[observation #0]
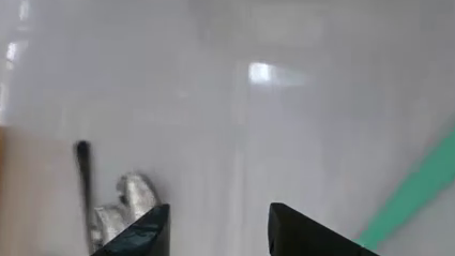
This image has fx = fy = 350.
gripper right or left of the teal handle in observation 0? left
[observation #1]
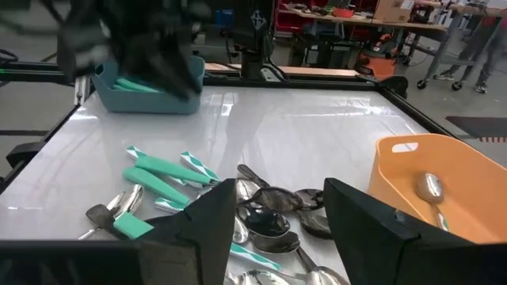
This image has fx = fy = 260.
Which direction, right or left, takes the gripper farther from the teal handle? right
